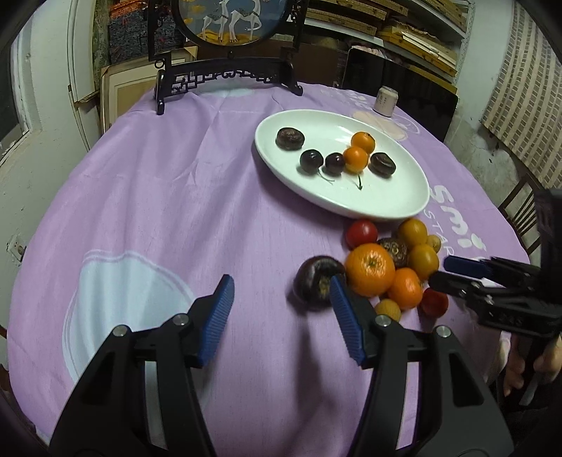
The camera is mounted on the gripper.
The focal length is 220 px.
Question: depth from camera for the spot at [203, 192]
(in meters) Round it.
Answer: Approximately 0.22 meters

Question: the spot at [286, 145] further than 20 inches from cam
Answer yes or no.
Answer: No

